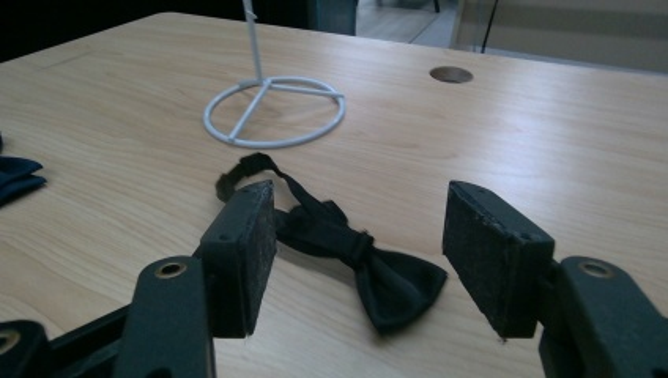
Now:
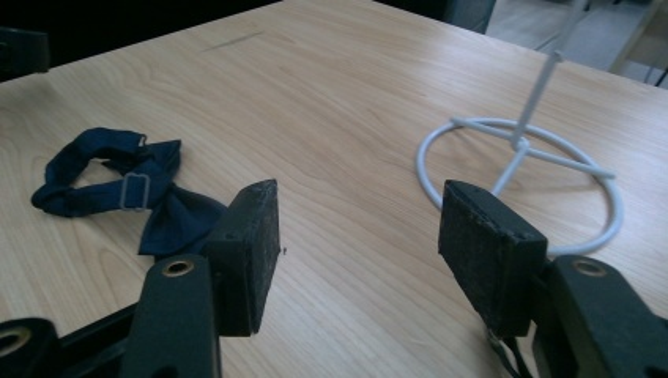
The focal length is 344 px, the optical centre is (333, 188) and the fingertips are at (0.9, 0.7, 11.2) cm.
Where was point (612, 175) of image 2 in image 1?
[342, 95]
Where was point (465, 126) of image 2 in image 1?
[250, 86]
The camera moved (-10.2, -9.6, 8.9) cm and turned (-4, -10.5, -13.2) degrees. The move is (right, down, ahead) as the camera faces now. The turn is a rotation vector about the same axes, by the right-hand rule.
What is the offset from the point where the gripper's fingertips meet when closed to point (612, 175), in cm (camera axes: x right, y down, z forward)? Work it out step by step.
In image 1: (342, 95)
Lens distortion: small
With the camera's turn undone = (342, 95) rotated by (4, 10.5, 13.2) degrees = (432, 78)
Parallax in x = 432 - 612 = -180 px
Pixels from centre = 432 - 333 = 99 px
Depth = (focal length · move right - pixels from centre · move ahead) / parallax = (344 · (-10.2) - 99 · 8.9) / (-180) = (-3508.8 - 881.1) / (-180) = -4389.9 / (-180) = 24.4 cm
Right of the camera ≈ 20.0 cm
Down from the camera ≈ -0.9 cm
From the fingertips = (right, down, depth) - fingertips = (20.0, -0.9, 24.4) - (0.9, 0.7, 11.2) = (19.1, -1.6, 13.2) cm
Between the fingers? no
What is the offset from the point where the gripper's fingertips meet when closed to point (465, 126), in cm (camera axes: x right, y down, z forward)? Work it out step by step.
In image 1: (250, 86)
Lens distortion: small
With the camera's turn undone = (250, 86) rotated by (4, 10.5, 13.2) degrees = (341, 53)
Parallax in x = 341 - 465 = -124 px
Pixels from centre = 341 - 333 = 8 px
Depth = (focal length · move right - pixels from centre · move ahead) / parallax = (344 · (-10.2) - 8 · 8.9) / (-124) = (-3508.8 - 71.2) / (-124) = -3580 / (-124) = 28.9 cm
Right of the camera = (x - centre x) · depth / focal length = (465 - 333) · 28.9 / 344 = 11.1 cm
Down from the camera = (y - centre y) · depth / focal length = (126 - 188) · 28.9 / 344 = -5.2 cm
From the fingertips = (right, down, depth) - fingertips = (11.1, -5.2, 28.9) - (0.9, 0.7, 11.2) = (10.2, -5.9, 17.7) cm
Between the fingers? no
